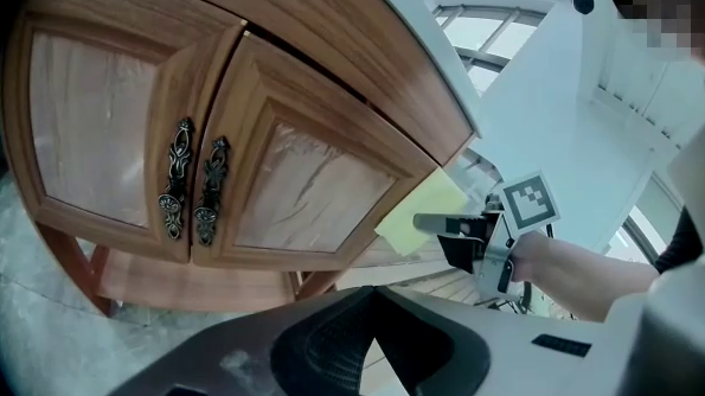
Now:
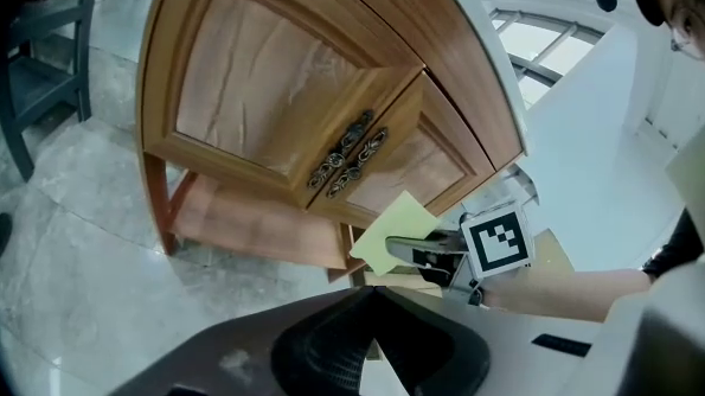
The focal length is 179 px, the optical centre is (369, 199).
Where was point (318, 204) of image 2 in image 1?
[199, 256]
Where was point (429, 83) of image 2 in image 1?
[265, 48]
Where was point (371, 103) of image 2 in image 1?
[183, 109]
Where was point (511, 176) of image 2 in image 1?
[472, 164]
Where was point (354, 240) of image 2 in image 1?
[302, 273]
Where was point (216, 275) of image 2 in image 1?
[158, 334]
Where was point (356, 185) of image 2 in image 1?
[234, 224]
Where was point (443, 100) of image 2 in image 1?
[302, 68]
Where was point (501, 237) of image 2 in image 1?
moved
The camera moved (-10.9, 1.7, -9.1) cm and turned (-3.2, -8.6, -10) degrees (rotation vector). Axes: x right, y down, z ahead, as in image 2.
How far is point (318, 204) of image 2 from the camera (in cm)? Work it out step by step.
In image 1: (199, 256)
Lens distortion: too large to triangulate
Depth by eye: about 30.0 cm
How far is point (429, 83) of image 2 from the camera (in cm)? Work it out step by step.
In image 1: (265, 48)
Lens distortion: too large to triangulate
Depth by eye: about 18.3 cm
